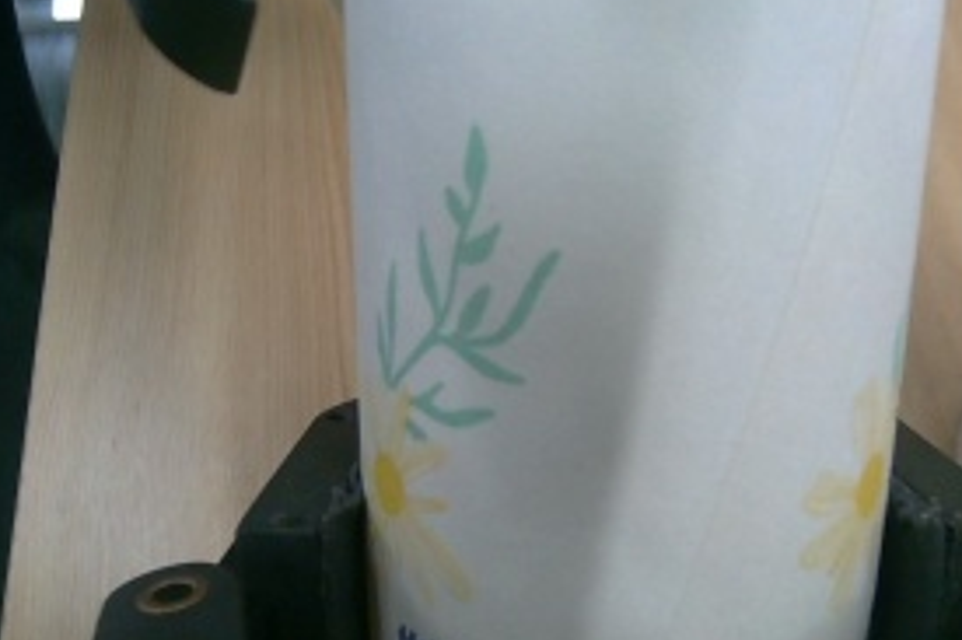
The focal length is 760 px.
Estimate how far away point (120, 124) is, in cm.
24.6
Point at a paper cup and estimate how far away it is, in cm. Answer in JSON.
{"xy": [638, 152], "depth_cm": 5.4}
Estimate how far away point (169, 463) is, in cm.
19.9
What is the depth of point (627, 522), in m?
0.06
